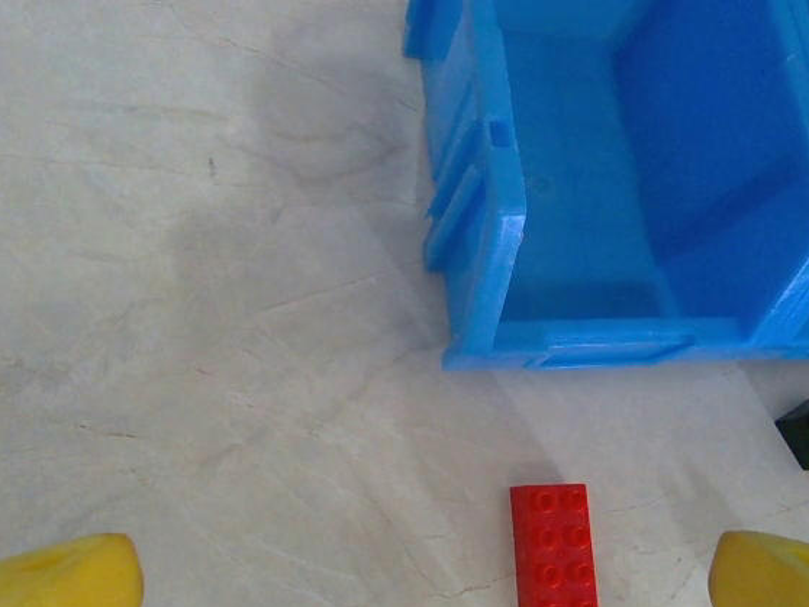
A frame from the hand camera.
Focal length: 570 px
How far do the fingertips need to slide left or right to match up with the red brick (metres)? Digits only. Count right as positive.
0.061

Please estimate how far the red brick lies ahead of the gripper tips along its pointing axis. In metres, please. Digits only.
0.122

